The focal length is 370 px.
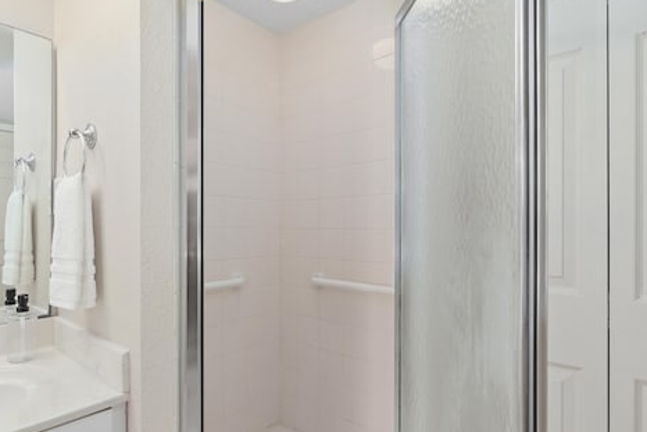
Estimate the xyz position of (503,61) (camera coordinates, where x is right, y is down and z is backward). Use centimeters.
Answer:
(24, -21, -53)

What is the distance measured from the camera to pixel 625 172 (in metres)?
0.96

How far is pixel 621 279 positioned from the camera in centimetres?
97

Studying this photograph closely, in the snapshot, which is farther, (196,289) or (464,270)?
(196,289)

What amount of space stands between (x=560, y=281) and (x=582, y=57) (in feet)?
1.91

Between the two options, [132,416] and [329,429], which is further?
[329,429]

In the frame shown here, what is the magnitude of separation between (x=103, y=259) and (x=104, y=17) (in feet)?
2.21

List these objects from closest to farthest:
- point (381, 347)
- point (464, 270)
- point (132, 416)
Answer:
point (464, 270) < point (132, 416) < point (381, 347)

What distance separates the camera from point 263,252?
173 centimetres

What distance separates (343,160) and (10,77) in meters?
1.26

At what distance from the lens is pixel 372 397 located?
5.23 ft

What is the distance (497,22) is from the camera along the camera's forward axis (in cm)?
55

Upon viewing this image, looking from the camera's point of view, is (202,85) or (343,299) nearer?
(202,85)

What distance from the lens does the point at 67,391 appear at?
0.90 meters

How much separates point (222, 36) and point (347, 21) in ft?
1.79

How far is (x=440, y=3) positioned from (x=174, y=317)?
3.15ft

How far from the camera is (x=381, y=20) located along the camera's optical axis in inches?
62.1

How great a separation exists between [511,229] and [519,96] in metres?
0.16

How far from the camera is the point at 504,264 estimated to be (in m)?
0.52

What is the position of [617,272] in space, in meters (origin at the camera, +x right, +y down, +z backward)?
(0.72, 0.14, -0.97)

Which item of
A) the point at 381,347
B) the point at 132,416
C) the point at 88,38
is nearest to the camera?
the point at 132,416

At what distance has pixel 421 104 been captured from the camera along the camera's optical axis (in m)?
0.91

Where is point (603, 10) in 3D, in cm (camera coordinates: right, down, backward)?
(69, -51, -102)
